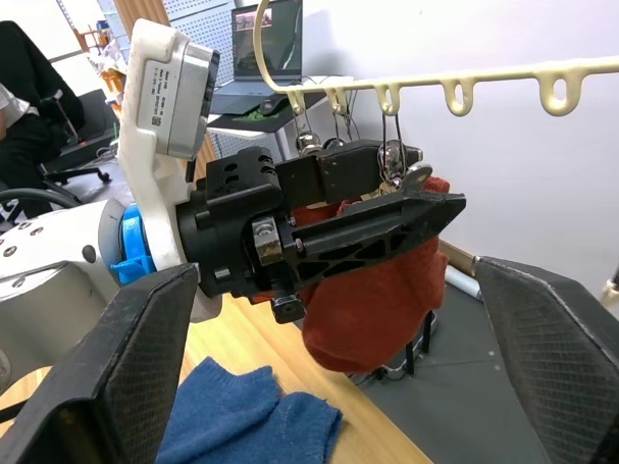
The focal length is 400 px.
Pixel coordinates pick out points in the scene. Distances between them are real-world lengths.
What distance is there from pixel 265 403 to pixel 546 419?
29.4 cm

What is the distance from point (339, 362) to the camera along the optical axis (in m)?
0.26

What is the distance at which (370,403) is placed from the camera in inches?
12.94

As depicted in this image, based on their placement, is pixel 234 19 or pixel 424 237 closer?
pixel 424 237

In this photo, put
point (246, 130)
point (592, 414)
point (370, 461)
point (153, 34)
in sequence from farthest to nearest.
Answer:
1. point (246, 130)
2. point (370, 461)
3. point (153, 34)
4. point (592, 414)

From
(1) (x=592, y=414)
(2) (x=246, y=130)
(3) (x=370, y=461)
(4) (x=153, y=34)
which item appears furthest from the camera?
(2) (x=246, y=130)

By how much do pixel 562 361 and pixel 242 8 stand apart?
4.853 ft

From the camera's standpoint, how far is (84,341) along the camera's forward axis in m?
0.07

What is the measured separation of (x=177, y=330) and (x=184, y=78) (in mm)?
89

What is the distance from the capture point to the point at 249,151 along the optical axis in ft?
0.57

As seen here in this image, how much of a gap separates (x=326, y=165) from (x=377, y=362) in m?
0.14

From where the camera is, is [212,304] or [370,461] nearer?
[212,304]

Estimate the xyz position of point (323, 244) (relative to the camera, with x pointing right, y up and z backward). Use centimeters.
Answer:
(0.5, -0.4, -14.6)

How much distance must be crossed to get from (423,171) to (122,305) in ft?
0.40

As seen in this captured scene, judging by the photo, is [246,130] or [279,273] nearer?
[279,273]

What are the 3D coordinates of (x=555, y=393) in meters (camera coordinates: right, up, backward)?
(0.046, -0.030, -0.074)

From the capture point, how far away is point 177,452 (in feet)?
1.02

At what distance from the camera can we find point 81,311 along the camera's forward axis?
0.527 feet

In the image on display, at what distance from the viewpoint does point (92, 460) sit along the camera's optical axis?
0.06 metres

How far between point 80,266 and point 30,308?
0.02 meters

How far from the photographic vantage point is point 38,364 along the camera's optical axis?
16.3cm

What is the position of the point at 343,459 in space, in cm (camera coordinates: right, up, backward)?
(2.5, -17.1, -29.9)

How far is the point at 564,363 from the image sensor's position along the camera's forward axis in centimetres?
7.1
